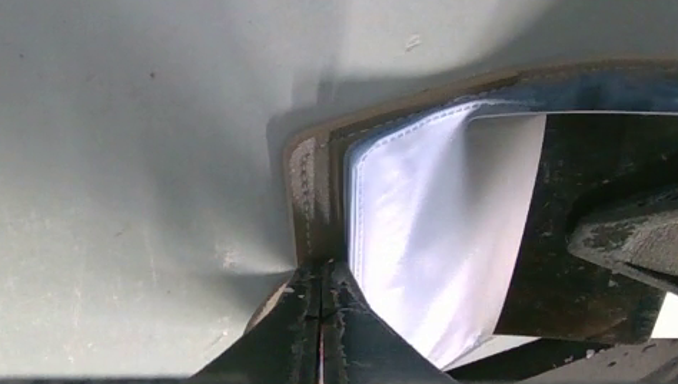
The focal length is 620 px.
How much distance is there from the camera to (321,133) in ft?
0.43

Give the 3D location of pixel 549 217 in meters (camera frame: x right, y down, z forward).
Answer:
(0.054, 0.006, 0.159)

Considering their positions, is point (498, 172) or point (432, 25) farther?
point (498, 172)

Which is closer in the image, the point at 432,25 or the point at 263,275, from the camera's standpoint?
the point at 432,25

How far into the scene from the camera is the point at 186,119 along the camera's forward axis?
11.5 centimetres

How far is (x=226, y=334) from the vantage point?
0.15 m

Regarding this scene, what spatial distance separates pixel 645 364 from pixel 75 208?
283 mm

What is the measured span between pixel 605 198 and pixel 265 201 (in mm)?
85

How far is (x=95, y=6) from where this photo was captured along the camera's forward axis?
3.77 inches

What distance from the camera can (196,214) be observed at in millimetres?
128

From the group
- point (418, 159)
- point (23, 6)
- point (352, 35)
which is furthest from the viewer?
point (418, 159)

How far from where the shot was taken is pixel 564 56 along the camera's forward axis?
0.493ft

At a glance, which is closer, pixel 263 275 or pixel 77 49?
pixel 77 49

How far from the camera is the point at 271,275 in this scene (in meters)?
0.15

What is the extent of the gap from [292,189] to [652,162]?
0.282 ft

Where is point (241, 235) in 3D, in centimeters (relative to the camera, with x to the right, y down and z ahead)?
(-2.2, 1.0, 13.8)

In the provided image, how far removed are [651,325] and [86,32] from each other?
17.2 centimetres

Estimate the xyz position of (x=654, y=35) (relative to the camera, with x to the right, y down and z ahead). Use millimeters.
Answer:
(82, -41, 160)

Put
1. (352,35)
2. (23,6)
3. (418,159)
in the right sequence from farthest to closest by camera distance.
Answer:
(418,159) > (352,35) > (23,6)

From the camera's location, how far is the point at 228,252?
0.14 m

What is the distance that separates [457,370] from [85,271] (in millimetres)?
148

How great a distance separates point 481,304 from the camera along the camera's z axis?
17.8 cm

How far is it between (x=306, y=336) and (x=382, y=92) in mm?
58
